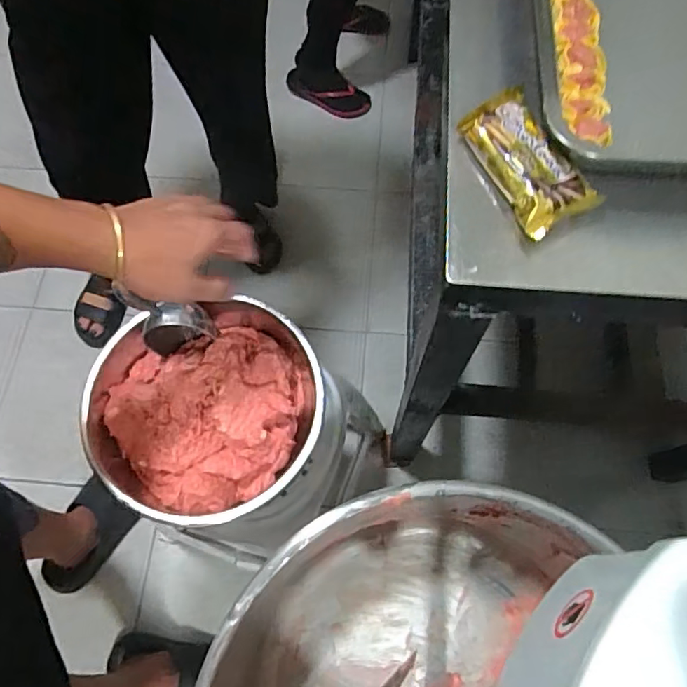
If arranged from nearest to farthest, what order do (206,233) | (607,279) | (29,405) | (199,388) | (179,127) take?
(607,279)
(206,233)
(199,388)
(179,127)
(29,405)

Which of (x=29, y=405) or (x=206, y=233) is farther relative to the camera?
(x=29, y=405)

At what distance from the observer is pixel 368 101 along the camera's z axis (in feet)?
5.023

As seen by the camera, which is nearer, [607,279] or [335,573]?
[607,279]

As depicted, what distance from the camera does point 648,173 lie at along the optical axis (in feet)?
1.434

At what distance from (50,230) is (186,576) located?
88.8 centimetres

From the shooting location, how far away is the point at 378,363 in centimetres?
125.4

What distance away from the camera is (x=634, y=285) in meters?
0.416

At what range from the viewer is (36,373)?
125.9cm

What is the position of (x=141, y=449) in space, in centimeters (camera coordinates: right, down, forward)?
(-23.2, 12.2, 63.1)

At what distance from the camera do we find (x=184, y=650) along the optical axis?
103.0cm

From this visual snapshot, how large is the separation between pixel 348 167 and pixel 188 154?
509 mm

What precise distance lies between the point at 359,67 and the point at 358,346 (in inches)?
35.23

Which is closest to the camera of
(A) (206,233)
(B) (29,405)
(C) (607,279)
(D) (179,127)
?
(C) (607,279)

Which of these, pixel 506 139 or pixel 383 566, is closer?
pixel 506 139

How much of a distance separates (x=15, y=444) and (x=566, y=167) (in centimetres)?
124.3

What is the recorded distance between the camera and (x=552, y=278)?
16.48 inches

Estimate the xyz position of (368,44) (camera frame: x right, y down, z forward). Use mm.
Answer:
(75, -903, 1661)

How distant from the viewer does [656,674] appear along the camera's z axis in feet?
0.849

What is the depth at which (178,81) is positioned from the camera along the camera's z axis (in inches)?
36.42

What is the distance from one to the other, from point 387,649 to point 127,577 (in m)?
0.584

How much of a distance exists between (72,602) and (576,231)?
3.580ft

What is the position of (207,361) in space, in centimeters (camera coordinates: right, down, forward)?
(-15.9, 2.1, 64.2)
